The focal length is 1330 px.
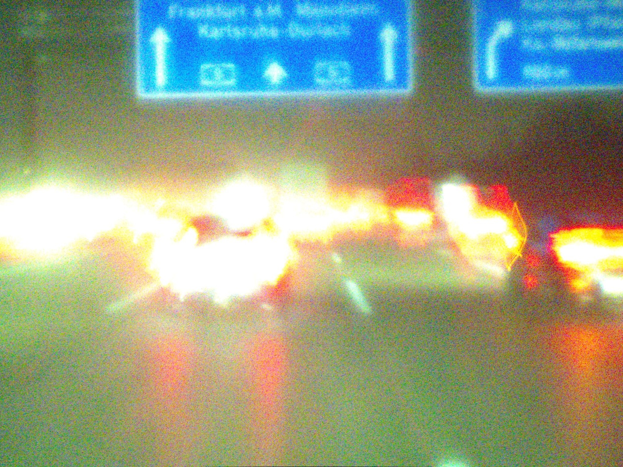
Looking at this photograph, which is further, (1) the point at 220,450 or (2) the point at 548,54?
(2) the point at 548,54

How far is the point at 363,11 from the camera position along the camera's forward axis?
43.6 metres

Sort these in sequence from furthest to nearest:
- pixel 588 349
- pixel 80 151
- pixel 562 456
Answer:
pixel 80 151
pixel 588 349
pixel 562 456

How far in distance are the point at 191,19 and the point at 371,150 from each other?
7304 millimetres

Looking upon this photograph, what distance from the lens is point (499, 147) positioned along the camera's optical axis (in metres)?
44.0

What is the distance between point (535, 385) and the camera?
11514 millimetres

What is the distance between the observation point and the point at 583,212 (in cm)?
4405

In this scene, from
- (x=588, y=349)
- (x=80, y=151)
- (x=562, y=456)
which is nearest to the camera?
(x=562, y=456)

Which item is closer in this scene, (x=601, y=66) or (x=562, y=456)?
(x=562, y=456)

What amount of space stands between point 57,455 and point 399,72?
36.3 meters

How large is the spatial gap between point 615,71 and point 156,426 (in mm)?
36561

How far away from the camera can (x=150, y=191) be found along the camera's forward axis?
44.0m

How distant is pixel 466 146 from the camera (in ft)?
144

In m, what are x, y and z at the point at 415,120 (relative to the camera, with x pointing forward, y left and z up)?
(43.79, -3.42, 3.69)

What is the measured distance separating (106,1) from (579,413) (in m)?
35.6

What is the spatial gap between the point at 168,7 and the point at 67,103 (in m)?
4.53

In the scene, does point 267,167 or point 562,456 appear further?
point 267,167

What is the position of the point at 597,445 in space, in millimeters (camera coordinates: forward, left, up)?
(8666, -1853, -1366)

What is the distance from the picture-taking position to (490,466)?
7.98 metres

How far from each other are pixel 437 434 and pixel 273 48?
3542cm

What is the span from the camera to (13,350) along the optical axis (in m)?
14.0

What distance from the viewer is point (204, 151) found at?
43.9 metres

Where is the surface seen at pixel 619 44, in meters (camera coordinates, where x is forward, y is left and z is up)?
(43.61, -10.07, 6.13)
